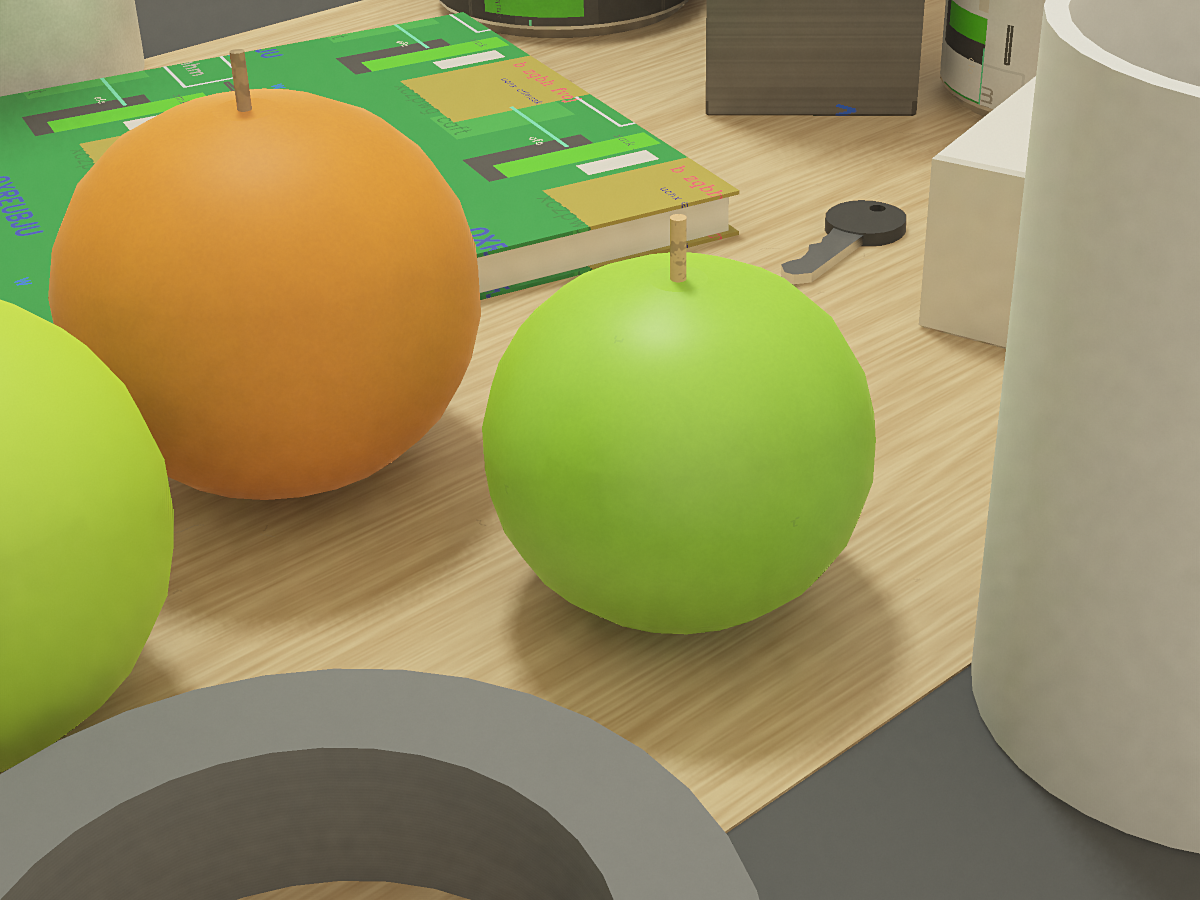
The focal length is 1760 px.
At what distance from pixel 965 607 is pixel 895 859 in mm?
60

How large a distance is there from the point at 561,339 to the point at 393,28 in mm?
285

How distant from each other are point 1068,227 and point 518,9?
1.144 ft

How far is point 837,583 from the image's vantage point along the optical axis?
0.298 metres

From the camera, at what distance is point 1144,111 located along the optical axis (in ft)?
0.655

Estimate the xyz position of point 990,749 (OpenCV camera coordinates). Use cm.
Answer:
(5.8, 4.5, 26.2)

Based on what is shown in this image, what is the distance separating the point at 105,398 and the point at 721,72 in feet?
0.884

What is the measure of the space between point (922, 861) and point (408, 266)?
12.6 cm

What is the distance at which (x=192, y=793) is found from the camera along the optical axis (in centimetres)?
22.7

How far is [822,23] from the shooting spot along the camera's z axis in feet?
1.538

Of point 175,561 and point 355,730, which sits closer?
point 355,730

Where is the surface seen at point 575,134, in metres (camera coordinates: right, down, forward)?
(-0.006, -0.080, 0.445)

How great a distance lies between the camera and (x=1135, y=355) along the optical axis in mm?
213

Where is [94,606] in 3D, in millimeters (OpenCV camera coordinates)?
(-68, 21, 238)

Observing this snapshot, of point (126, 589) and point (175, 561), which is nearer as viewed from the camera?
point (126, 589)

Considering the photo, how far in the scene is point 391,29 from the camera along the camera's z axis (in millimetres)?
520

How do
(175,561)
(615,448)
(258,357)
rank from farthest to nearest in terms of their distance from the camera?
1. (175,561)
2. (258,357)
3. (615,448)

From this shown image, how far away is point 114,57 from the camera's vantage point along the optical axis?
0.507 meters

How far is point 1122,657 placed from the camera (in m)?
0.233

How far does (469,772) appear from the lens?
0.739 ft

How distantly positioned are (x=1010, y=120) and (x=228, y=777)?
0.225 metres

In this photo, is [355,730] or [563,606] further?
[563,606]

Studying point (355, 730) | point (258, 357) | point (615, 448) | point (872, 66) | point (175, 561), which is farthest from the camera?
point (872, 66)
